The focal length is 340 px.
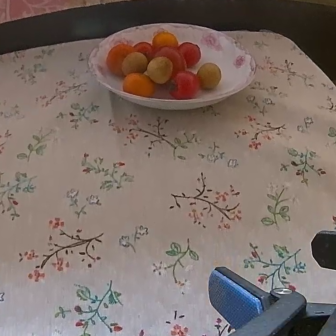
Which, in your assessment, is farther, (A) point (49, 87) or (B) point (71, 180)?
(A) point (49, 87)

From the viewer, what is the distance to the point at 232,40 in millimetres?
392

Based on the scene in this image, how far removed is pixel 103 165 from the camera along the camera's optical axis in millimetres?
285

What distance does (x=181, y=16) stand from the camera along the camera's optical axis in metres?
0.46

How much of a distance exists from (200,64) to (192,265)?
0.26 meters

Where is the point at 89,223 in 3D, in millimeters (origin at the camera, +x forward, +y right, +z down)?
(244, -57, 41)

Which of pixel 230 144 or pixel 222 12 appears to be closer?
pixel 230 144

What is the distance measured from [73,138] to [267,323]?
0.869ft

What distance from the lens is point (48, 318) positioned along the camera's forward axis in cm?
18.9

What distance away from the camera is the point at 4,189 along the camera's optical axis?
10.29 inches

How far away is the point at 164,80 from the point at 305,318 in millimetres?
271

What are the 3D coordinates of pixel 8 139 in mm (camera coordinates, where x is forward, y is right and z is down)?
(302, -153, -29)

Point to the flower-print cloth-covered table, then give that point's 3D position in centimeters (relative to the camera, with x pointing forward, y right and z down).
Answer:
(58, 180), at (27.1, -9.0, 1.0)

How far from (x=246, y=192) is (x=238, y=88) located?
0.11 m

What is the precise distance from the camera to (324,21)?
1.675ft

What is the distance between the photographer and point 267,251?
0.770 ft

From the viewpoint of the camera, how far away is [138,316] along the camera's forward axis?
0.645 ft

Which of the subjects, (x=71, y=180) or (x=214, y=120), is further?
(x=214, y=120)
